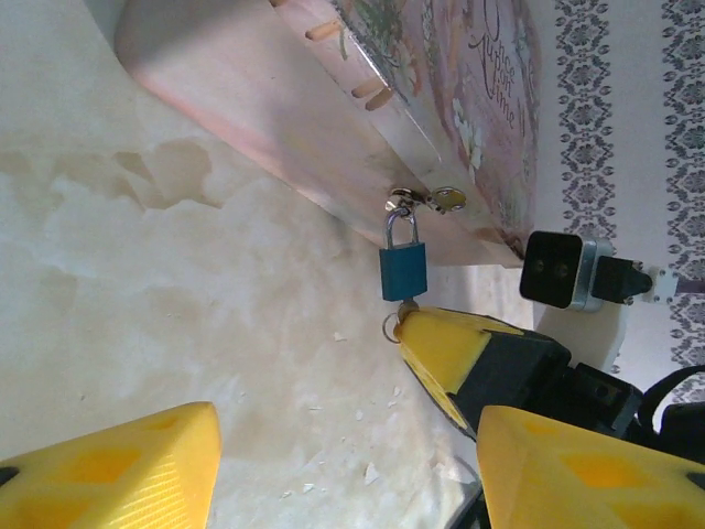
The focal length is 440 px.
Straight-line distance, the surface at 209,219 to the surface at 75,327 in cm? Answer in a sentence. -> From the surface at 209,219 to the surface at 75,327 it is 6.5 centimetres.
So how far away from us is the surface at 75,327 in this picture in cm? Answer in a sentence. -> The surface at 75,327 sits 13.6 centimetres from the camera.
Is the surface at 266,218 nearer to the point the photo was taken from than the surface at 488,471? Return a boolean. -> False
how much further back is the surface at 209,219 compared to the surface at 108,211
Answer in cm. Answer in a sentence. -> The front-to-back separation from the surface at 108,211 back to the surface at 209,219 is 3.4 centimetres.
Give me the range from the camera to the surface at 54,273. Answer in cm. Answer in a sentence. -> The surface at 54,273 lies at roughly 13.2 centimetres from the camera.
how far apart the surface at 108,211 and the surface at 488,471
Answer in cm. Answer in a sentence. -> Going straight from the surface at 108,211 to the surface at 488,471 covers 13.8 centimetres.
Checking: how far is the surface at 223,97 from the surface at 54,273 in cm? Answer in a sentence. -> Going straight from the surface at 223,97 to the surface at 54,273 covers 8.0 centimetres.
Please verify whether the lens is less than 7.3 centimetres from the surface at 223,97. Return a boolean. -> False
